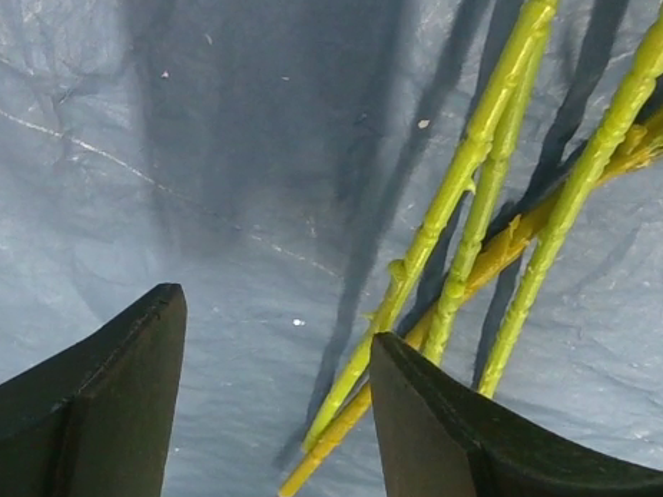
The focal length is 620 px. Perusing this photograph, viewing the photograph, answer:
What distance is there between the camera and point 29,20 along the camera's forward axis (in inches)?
4.57

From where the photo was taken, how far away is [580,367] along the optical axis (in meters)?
0.184

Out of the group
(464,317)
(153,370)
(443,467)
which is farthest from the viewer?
(464,317)

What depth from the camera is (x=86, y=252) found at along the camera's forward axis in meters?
0.159

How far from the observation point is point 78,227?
0.152 metres

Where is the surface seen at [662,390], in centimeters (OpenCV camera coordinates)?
(9.6, 4.2, 18.9)

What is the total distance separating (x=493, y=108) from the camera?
0.124 metres

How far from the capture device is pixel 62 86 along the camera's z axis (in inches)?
4.95

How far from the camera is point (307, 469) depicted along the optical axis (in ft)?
0.756

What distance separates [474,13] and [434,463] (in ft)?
0.259

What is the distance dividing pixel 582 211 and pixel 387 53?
0.198 ft

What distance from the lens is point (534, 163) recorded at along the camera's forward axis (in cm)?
13.8

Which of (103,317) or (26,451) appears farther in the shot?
(103,317)

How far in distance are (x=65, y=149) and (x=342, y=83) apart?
0.212 ft

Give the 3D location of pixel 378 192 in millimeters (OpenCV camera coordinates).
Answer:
(10, -13, 144)

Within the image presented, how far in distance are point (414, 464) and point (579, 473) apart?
39 mm

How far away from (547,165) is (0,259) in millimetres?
140

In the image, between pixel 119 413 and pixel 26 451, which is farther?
pixel 119 413

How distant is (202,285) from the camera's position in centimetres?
16.6

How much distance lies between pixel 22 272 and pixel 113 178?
48mm

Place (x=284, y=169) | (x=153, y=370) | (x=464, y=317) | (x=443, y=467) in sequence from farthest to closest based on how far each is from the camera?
(x=464, y=317), (x=284, y=169), (x=153, y=370), (x=443, y=467)

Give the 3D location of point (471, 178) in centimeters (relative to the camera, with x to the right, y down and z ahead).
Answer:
(3.0, -1.5, 13.9)

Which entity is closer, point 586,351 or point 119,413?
point 119,413
